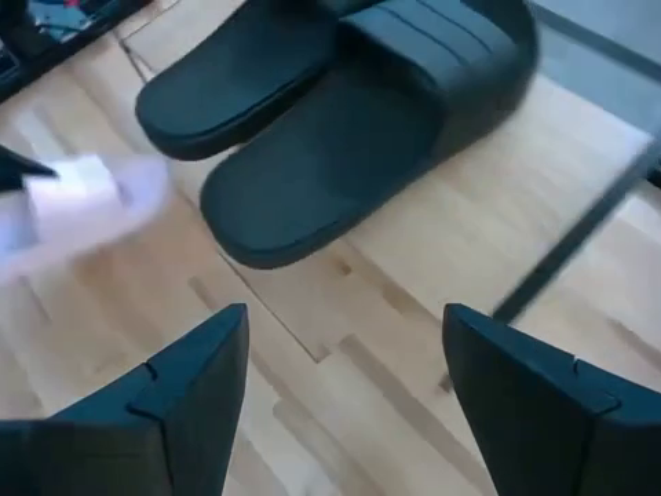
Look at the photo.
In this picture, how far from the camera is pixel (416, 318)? 0.417 m
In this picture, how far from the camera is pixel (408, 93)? 0.303 m
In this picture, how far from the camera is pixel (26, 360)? 0.435 m
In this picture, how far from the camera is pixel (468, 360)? 0.094 m
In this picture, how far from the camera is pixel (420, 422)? 0.379 m
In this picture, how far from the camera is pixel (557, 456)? 0.068 m
